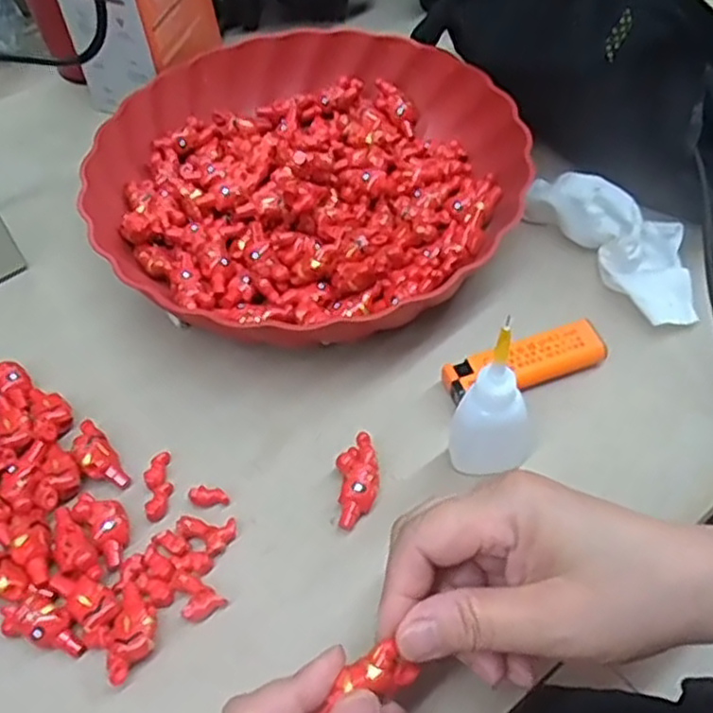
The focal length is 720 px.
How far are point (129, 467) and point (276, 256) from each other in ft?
0.440

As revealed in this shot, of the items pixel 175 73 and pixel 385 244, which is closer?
pixel 385 244

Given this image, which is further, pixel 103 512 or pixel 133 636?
pixel 103 512

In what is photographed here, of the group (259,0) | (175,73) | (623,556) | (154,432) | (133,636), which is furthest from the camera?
(259,0)

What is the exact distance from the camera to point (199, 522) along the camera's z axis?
323 millimetres

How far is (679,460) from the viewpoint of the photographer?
1.157 ft

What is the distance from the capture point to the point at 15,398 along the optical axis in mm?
362

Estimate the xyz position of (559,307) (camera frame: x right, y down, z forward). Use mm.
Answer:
(111, -27, 397)

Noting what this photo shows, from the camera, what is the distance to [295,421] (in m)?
0.357

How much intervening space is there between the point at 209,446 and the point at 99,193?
0.164 m

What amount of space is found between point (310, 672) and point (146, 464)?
149 mm

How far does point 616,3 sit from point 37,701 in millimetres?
426

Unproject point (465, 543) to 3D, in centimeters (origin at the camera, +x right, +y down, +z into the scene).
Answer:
(3.7, 6.3, 24.3)

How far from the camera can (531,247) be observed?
0.426m

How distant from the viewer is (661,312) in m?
0.381

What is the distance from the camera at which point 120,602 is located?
11.79 inches

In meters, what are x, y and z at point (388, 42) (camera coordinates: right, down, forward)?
(0.021, -0.205, 0.472)

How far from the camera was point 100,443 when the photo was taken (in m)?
0.342

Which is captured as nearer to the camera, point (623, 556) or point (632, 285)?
point (623, 556)

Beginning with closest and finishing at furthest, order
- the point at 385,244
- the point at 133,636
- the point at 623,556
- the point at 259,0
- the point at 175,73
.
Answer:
the point at 623,556
the point at 133,636
the point at 385,244
the point at 175,73
the point at 259,0

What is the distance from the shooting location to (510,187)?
16.08 inches

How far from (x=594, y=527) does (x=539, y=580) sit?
2.6cm

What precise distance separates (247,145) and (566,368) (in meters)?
0.246
